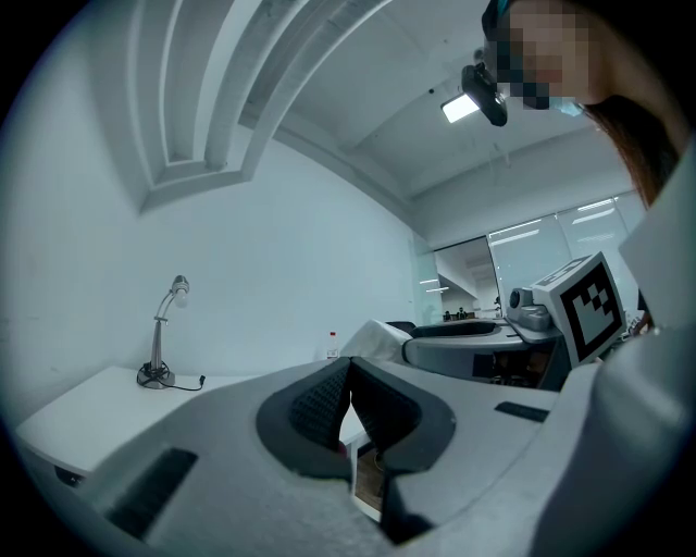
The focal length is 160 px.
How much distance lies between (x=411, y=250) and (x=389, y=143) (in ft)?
5.257

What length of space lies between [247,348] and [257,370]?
127 millimetres

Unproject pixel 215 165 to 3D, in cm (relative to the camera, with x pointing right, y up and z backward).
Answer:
(-78.3, 66.1, -69.8)

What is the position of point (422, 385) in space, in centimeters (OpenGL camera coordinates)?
(3.3, -4.8, -6.2)

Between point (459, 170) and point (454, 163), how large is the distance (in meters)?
0.138

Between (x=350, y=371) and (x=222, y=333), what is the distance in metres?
0.848

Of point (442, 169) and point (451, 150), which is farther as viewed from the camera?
point (442, 169)

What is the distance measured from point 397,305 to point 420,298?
567mm

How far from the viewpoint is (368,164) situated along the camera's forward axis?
2109mm

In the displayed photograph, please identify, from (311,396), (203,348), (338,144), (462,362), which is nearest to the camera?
(311,396)

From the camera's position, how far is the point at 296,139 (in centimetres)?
136.0

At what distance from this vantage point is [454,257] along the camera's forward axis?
3.329 metres

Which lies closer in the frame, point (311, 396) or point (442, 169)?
point (311, 396)

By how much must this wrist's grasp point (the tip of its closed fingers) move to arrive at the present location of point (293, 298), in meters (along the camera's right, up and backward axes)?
(-0.336, -0.070, -0.825)

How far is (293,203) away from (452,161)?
268.2 centimetres

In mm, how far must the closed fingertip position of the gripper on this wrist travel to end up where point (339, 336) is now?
1058

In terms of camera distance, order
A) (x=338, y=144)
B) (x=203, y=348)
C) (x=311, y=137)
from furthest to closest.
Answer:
(x=338, y=144) > (x=311, y=137) > (x=203, y=348)

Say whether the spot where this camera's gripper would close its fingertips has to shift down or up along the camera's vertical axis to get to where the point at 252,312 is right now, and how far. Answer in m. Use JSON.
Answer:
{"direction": "down", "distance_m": 0.128}

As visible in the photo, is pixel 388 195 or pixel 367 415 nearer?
pixel 367 415

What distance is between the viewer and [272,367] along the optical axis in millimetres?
772

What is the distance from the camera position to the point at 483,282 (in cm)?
346.5

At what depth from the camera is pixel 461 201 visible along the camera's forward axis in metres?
2.243

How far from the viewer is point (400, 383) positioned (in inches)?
2.60

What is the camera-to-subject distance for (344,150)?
182.3cm

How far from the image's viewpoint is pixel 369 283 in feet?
4.643

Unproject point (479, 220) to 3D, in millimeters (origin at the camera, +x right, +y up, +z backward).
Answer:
(1995, 883, -2059)

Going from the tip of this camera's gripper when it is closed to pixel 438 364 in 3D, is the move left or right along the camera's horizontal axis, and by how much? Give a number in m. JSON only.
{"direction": "right", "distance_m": 0.063}
